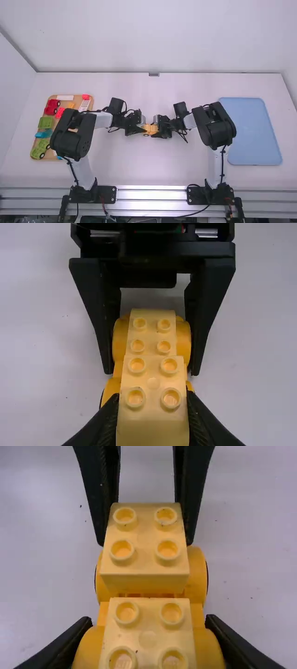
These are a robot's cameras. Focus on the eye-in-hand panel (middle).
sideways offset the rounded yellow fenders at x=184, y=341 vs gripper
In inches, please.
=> 0.8 inches right, approximately.
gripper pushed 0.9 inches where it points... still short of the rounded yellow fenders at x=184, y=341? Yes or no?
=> Yes.
